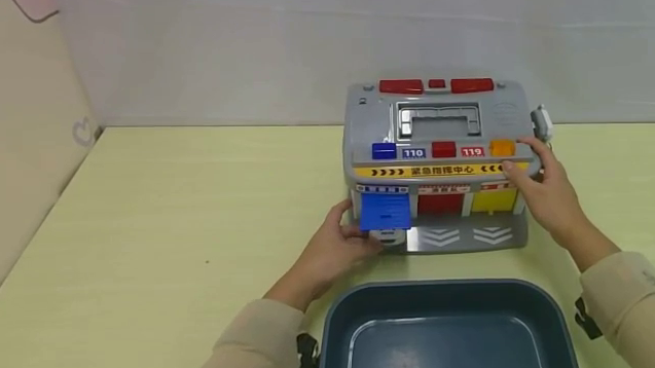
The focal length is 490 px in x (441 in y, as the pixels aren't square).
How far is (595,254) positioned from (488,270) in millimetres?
156

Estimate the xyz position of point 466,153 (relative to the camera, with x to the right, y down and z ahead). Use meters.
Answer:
(0.162, -0.038, 0.563)

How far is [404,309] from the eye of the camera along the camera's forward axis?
0.560 metres

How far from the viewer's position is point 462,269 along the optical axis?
611 mm

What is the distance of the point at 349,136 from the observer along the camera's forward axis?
0.598 metres

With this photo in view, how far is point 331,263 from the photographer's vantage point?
552 millimetres

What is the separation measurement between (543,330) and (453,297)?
0.335ft

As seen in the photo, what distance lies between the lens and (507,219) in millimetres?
627

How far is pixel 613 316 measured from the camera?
428mm

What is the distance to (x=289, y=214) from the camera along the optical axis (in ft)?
2.323

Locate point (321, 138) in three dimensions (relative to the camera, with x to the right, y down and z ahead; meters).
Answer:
(-0.010, -0.083, 0.803)

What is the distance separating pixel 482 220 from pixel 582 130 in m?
0.316

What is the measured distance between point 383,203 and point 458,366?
0.201 metres

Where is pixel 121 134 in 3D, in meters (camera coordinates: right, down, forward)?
(-0.313, -0.089, 0.828)

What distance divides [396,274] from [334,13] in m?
0.394

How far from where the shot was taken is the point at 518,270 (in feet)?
1.956

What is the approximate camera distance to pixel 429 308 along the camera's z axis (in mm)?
552
